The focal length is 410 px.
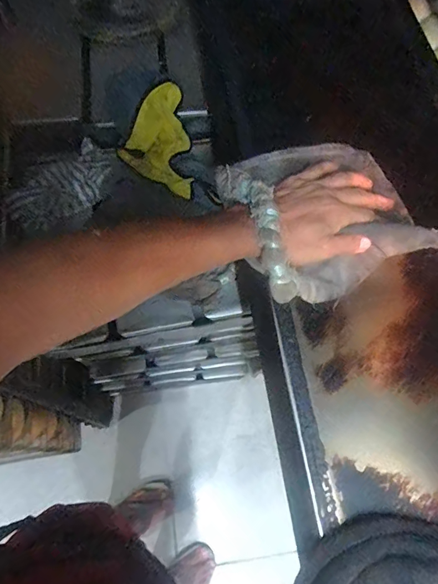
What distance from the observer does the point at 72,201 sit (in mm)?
773

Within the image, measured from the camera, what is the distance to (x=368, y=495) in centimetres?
34.9

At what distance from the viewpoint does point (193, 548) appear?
1.15 meters

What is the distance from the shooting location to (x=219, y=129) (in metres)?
0.80

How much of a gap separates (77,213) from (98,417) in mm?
648

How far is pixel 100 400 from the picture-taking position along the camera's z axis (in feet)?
3.61

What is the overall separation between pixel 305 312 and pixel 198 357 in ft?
2.03

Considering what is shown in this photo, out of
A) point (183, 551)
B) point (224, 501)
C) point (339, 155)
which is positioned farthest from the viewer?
point (224, 501)

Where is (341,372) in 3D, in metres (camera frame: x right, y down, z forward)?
(0.117, 0.077, 0.391)

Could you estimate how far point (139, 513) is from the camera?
1153 millimetres

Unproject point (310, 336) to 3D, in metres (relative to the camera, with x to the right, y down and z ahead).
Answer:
(0.090, 0.043, 0.402)

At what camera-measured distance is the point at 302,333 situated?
0.40 metres

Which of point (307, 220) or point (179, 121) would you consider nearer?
point (307, 220)

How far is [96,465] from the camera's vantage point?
126.3 centimetres

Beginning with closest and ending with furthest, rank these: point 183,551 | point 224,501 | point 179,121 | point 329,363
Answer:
1. point 329,363
2. point 179,121
3. point 183,551
4. point 224,501

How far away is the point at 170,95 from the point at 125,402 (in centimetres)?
89.8

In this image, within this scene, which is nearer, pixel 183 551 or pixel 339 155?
pixel 339 155

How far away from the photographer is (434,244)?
39.7 cm

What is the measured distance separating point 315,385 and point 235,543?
1.09 m

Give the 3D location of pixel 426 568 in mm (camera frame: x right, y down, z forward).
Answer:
(163, 218, 322)

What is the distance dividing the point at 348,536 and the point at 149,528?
0.99 metres

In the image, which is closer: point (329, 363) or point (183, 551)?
point (329, 363)

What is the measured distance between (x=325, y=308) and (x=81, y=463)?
111.8 centimetres
